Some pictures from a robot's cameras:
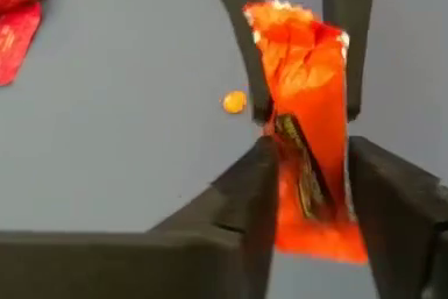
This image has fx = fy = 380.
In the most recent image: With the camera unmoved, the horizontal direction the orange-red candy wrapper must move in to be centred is left.
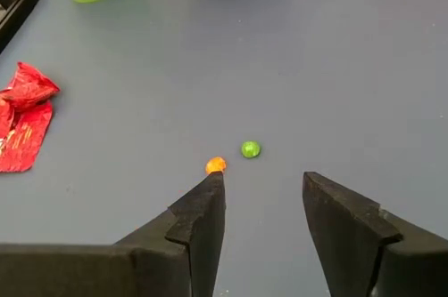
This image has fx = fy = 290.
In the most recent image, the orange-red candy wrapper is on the left.
